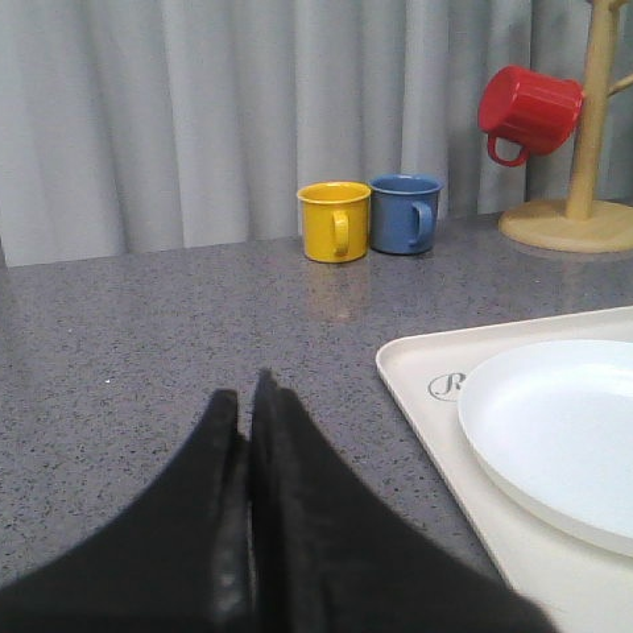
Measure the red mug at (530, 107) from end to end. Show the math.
True span ~ 9.2 cm
Endpoints: (515, 165), (539, 73)
Span in pixels = sqrt((539 - 515)**2 + (165 - 73)**2) = 95 px
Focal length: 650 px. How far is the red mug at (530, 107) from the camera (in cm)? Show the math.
Distance = focal length * true span / span in pixels = 650 * 9.2 / 95 = 62.9 cm
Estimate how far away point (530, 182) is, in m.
0.791
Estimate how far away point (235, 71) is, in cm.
69.2
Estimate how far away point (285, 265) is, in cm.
68.1
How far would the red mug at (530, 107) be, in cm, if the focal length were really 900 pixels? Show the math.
Distance = focal length * true span / span in pixels = 900 * 9.2 / 95 = 87.2 cm
